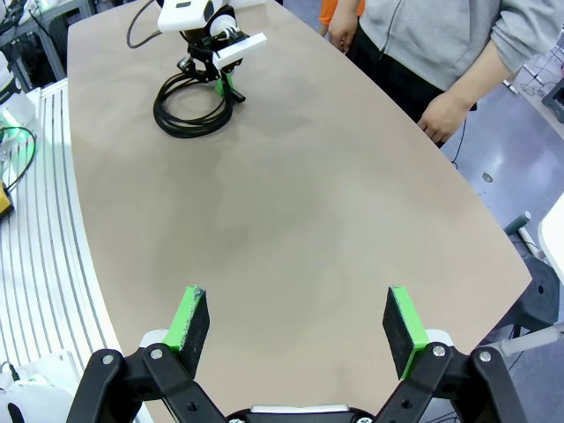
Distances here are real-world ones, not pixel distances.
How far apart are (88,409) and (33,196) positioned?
0.75m

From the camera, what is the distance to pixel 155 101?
511 mm

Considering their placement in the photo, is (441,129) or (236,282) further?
(441,129)

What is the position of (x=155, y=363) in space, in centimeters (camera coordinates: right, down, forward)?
(-3.9, 4.4, 8.5)

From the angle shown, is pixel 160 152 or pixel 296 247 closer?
pixel 296 247

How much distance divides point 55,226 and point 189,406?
664 millimetres

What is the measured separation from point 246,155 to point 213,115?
10.8 cm

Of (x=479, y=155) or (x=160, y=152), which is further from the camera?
(x=479, y=155)

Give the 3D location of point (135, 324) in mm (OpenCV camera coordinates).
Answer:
(-183, 132, 346)

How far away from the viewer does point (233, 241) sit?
414 millimetres

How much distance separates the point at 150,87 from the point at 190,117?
135 mm

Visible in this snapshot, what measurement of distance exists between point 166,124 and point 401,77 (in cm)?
54.8

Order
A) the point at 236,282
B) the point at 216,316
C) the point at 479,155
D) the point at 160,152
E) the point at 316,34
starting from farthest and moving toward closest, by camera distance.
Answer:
the point at 479,155 > the point at 316,34 > the point at 160,152 > the point at 236,282 > the point at 216,316

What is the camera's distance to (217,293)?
377 mm

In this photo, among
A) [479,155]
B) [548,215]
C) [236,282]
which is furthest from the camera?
[479,155]

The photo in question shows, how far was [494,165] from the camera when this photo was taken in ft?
5.91

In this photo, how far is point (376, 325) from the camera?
374 millimetres

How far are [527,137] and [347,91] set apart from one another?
7.992 ft

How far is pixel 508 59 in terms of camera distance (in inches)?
17.97

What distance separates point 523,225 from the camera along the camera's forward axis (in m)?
1.44

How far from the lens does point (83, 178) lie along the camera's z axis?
43.9 centimetres

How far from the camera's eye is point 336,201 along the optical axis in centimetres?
45.8

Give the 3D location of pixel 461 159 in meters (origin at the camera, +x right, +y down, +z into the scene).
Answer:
(1.125, -0.371, 1.783)
